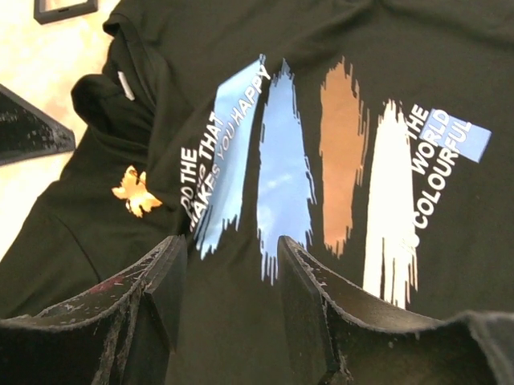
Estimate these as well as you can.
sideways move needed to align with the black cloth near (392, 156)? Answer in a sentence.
It comes to 13.6 cm right.
